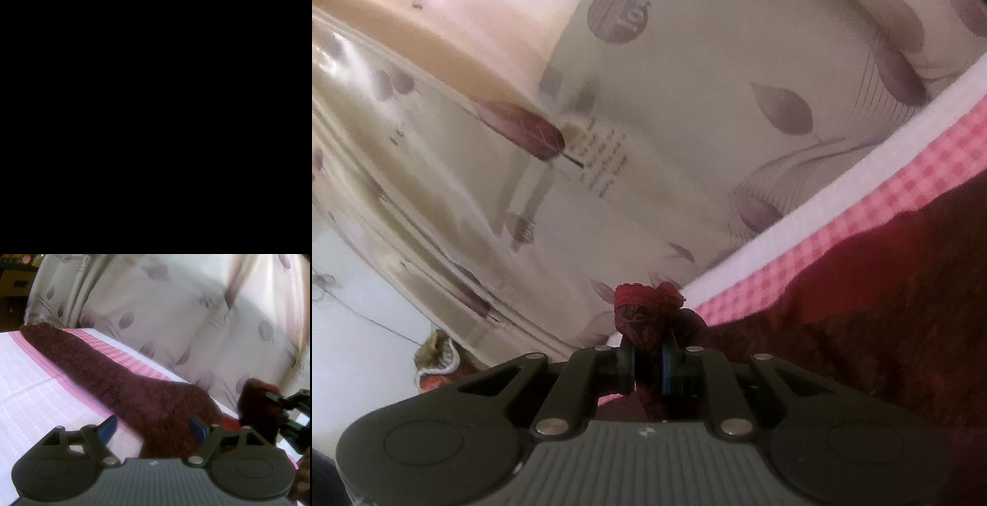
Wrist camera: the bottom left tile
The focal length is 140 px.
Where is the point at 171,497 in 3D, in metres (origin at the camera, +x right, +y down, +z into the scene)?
(0.006, 0.041, 0.039)

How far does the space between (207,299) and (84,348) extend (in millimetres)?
419

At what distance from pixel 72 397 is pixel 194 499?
18.7 centimetres

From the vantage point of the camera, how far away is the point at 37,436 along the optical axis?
99 millimetres

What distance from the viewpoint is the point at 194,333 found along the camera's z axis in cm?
45.5

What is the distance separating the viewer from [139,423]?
19.8cm

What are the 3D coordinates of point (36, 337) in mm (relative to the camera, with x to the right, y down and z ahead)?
(-264, -99, 234)

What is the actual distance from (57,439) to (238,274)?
1.950 feet

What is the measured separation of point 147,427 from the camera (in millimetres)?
195

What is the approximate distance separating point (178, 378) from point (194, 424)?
0.371 metres

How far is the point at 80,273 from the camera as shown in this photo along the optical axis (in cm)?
39.7

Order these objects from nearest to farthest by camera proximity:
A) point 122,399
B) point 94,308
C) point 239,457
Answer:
point 239,457 < point 122,399 < point 94,308

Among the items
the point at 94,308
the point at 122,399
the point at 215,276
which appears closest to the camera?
the point at 122,399

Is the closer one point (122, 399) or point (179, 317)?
point (122, 399)

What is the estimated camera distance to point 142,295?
1.512 ft

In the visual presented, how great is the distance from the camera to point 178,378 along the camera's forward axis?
47.8cm

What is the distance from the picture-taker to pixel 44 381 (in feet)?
0.547

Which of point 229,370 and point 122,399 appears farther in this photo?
point 229,370

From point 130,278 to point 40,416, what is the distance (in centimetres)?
53.0

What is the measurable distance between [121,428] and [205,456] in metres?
0.136

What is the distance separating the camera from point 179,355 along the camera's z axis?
0.486 m

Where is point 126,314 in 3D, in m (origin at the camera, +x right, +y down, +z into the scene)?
(-0.101, -0.258, 0.497)

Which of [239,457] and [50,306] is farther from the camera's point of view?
[50,306]
